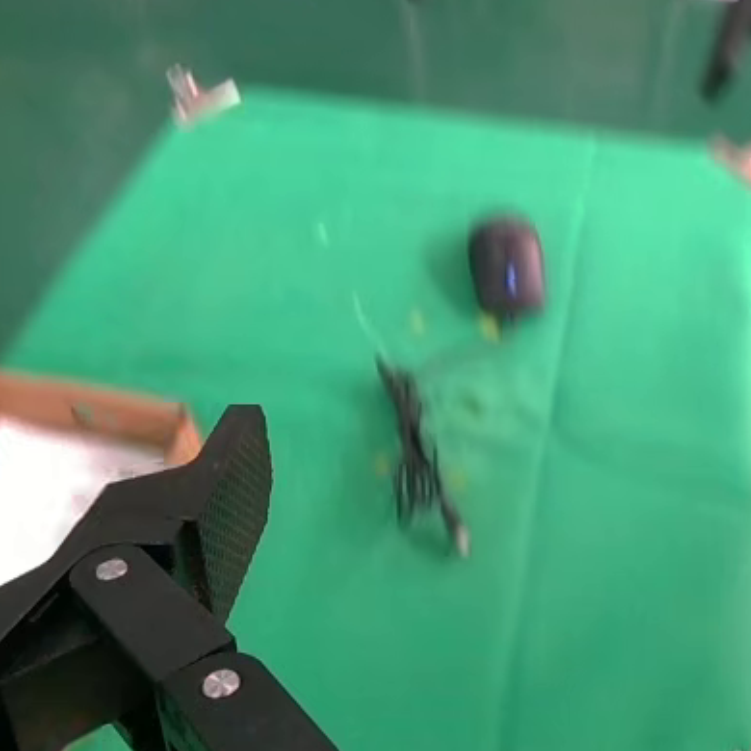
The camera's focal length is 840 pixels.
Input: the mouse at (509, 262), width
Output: 2.1 inches.
